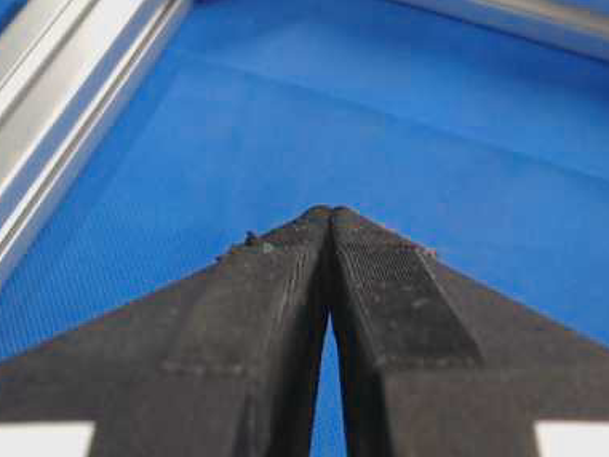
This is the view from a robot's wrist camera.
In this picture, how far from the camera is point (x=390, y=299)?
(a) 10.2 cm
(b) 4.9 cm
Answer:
(a) 10.2 cm
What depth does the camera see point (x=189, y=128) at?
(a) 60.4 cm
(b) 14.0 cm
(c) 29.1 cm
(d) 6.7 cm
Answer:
(c) 29.1 cm
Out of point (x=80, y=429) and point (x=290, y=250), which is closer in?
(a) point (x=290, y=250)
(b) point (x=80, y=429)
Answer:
(b) point (x=80, y=429)
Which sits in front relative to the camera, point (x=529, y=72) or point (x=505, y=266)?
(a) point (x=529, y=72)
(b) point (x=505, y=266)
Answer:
(b) point (x=505, y=266)
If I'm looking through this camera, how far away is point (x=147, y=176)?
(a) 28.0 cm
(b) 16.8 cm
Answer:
(a) 28.0 cm
